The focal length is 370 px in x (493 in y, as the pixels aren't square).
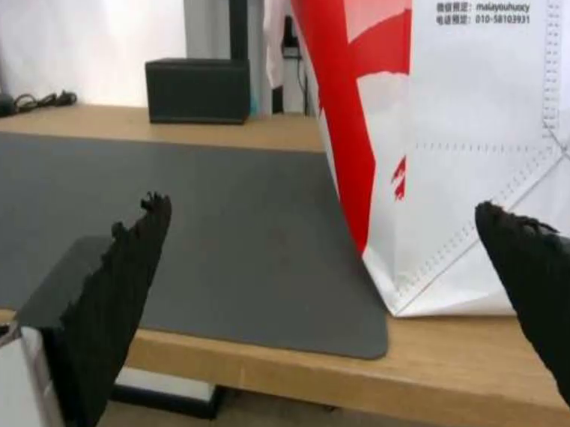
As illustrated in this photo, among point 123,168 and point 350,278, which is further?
point 123,168

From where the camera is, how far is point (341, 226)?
365 millimetres

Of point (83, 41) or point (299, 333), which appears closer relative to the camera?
point (299, 333)

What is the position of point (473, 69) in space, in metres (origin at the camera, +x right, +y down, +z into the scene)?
(0.117, -0.067, 0.223)

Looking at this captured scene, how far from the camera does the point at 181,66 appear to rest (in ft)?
2.456

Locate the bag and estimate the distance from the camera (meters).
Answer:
(501, 127), 0.229 meters

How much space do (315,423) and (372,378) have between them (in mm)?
1140

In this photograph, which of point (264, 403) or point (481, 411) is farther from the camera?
point (264, 403)

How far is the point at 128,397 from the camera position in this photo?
1305 mm

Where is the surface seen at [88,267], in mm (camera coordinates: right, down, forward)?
(-47, 10, 88)

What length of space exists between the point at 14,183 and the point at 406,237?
503mm

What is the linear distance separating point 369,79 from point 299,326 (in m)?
0.132

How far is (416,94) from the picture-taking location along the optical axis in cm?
23.1

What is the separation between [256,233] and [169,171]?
0.689 feet

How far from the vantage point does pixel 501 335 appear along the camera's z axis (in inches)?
9.28

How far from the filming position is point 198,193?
0.443 metres

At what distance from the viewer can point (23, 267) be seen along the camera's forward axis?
323 millimetres

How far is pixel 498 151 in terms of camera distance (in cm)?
23.3
